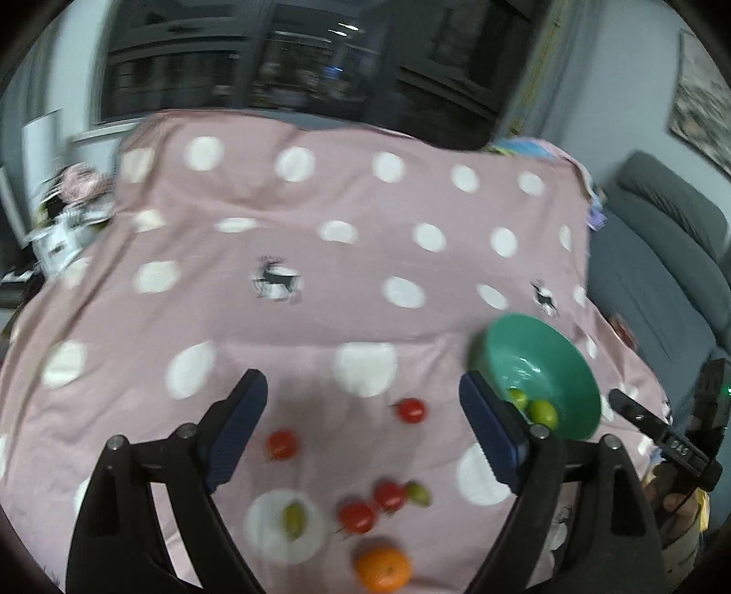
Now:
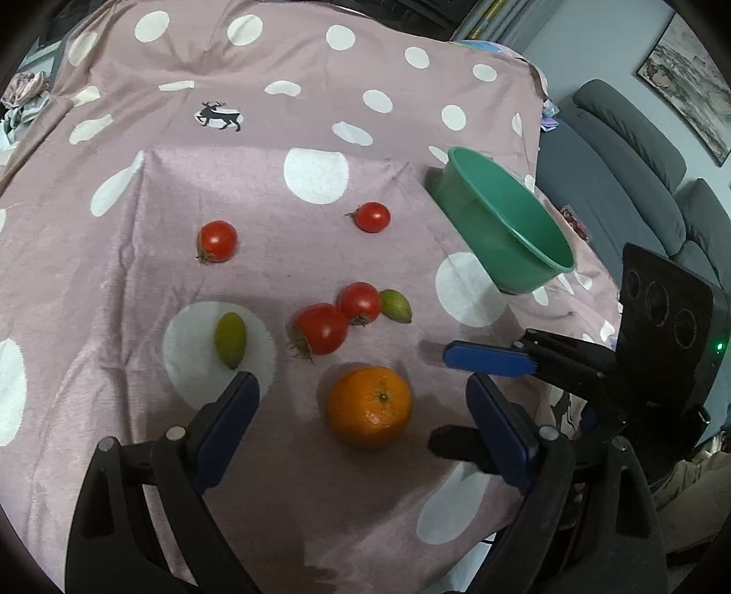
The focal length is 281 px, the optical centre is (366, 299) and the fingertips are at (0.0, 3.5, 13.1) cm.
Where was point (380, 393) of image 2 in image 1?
[389, 568]
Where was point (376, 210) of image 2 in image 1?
[415, 406]
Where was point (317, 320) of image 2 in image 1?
[354, 515]
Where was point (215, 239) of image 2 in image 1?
[280, 448]
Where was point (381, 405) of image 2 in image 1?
[388, 574]
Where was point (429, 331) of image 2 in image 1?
[444, 511]
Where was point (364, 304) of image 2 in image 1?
[393, 502]
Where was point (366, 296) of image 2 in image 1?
[394, 497]
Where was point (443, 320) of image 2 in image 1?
[458, 503]
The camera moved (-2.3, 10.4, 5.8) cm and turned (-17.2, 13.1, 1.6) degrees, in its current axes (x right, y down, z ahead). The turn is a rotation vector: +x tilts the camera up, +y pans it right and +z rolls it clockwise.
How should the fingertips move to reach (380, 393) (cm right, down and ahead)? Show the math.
Same point in image 1: (389, 568)
Lens distortion: too large to triangulate
Estimated depth ≈ 12.8 cm
Right of the camera ≈ 0.6 cm
Down from the camera ≈ 4.5 cm
From the fingertips = (right, down, depth) - fingertips = (0.6, 4.5, 12.8) - (0.0, 3.5, 13.1) = (0.6, 1.0, -0.3) cm
Between the fingers? yes
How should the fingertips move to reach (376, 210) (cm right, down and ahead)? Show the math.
Same point in image 1: (415, 406)
Lens distortion: too large to triangulate
Estimated depth ≈ 24.0 cm
Right of the camera ≈ 0.9 cm
Down from the camera ≈ -7.8 cm
From the fingertips = (right, down, depth) - fingertips = (0.9, -7.8, 24.0) - (0.0, 3.5, 13.1) = (0.9, -11.3, 10.9) cm
Between the fingers? no
